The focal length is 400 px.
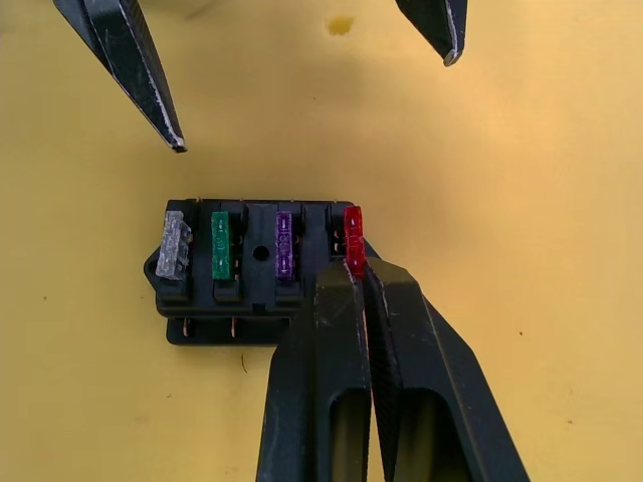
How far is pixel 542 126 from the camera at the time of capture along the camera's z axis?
0.168 meters

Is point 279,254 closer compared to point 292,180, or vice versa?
point 279,254

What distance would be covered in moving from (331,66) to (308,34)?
21 mm

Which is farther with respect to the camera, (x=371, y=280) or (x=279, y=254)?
(x=279, y=254)

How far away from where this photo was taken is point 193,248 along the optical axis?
0.134 meters

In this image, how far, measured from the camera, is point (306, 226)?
0.135 meters

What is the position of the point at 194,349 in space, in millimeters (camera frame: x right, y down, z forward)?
(-44, 38, 135)

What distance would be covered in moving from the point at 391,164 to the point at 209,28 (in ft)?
0.350

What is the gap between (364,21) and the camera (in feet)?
0.601

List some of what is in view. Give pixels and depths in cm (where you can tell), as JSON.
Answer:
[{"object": "red fuse", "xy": [352, 240], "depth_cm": 11.3}, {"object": "small black plastic fuse box", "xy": [256, 276], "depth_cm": 13.1}, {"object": "yellow foam mat", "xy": [522, 181]}]

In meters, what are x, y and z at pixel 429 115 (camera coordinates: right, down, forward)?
(0.047, -0.053, 0.168)

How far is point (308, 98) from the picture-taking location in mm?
169

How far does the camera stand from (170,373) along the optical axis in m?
0.132

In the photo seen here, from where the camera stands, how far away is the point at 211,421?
127mm

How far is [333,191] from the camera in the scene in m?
0.156

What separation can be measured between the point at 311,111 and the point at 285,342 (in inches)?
4.79

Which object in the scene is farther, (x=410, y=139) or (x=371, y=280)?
(x=410, y=139)

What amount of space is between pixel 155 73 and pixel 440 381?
97 mm
